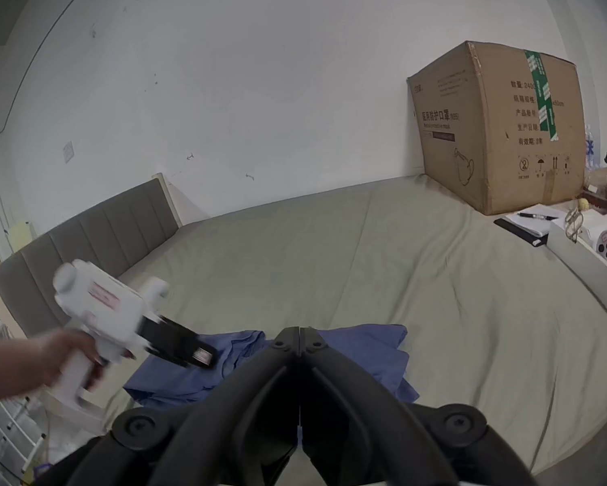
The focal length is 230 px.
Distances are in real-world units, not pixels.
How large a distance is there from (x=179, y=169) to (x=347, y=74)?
109.0 centimetres

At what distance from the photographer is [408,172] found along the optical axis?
1.078 m

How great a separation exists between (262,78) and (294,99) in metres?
0.203

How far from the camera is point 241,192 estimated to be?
4.105ft

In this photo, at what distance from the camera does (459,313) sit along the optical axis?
0.303 metres

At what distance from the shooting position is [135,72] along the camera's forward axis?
3.088ft

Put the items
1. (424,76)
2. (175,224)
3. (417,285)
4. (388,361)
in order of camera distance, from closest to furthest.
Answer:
(388,361), (417,285), (424,76), (175,224)

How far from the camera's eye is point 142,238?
1043mm

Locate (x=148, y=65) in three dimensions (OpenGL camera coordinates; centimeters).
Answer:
(-96.4, 110.0, -91.9)

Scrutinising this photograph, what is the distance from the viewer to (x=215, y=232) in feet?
3.315

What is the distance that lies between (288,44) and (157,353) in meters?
1.280

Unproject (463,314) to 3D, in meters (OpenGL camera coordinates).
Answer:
(0.252, -0.115, -0.298)

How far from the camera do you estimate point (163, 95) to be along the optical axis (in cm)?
101.5

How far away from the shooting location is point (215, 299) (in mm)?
516

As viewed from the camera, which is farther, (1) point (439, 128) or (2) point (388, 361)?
(1) point (439, 128)

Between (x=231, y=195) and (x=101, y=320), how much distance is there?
1171mm

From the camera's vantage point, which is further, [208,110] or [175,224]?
[175,224]

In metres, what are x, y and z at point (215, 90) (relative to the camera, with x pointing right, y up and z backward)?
(-0.469, 0.810, -0.996)

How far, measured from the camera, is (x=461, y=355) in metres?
0.242

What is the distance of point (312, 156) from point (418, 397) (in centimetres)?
109.7

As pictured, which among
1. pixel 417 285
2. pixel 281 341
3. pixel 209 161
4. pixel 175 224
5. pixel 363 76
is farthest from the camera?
pixel 175 224

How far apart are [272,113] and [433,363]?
1175 mm
